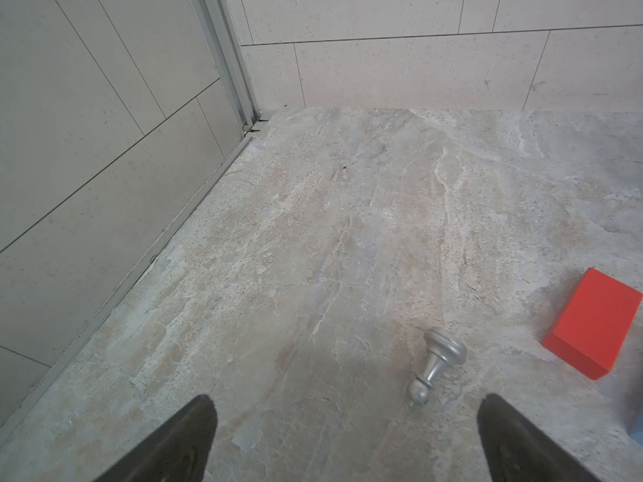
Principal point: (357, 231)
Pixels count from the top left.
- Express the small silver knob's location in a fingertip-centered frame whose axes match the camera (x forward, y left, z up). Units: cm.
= [5.2, -5.2, -0.2]
